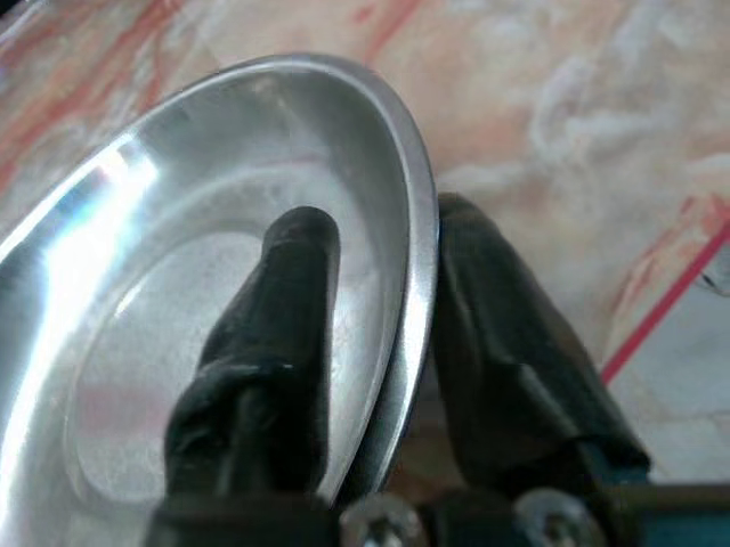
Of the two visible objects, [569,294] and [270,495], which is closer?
[270,495]

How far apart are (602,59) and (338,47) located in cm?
12.2

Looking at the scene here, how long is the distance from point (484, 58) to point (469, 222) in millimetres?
122

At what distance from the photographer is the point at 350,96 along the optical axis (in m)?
0.128

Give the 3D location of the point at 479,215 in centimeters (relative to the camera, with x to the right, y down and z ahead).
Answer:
(2.2, -1.0, 8.7)

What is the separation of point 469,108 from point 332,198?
6.3cm

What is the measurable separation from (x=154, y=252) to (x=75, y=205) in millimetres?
39

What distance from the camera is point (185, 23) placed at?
1.095 feet

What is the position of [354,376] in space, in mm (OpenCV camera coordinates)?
(-3, 26, 112)

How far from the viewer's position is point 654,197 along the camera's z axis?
12.1 cm

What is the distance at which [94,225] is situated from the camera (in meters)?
0.188

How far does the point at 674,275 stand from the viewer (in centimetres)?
11.0

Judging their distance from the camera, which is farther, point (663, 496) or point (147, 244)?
point (147, 244)

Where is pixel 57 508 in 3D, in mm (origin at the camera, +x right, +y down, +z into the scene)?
(-94, 74, 141)

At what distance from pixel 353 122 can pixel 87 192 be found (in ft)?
0.401

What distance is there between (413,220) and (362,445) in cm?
3.9

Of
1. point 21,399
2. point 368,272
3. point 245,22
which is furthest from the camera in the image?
point 245,22

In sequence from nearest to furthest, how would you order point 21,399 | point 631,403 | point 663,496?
point 663,496 < point 631,403 < point 21,399

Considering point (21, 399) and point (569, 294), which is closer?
point (569, 294)

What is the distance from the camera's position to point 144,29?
36.2 cm

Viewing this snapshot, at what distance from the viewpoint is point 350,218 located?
142mm

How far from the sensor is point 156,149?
0.182 metres

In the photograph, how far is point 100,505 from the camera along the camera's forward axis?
136mm
